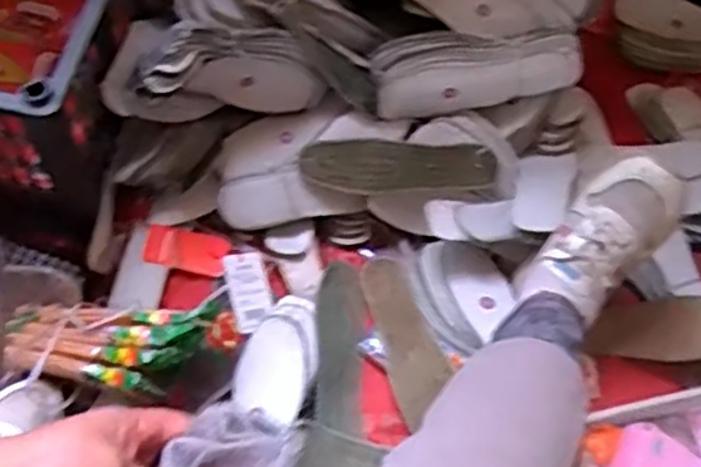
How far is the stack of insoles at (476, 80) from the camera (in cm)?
90.2
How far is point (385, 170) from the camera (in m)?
0.86
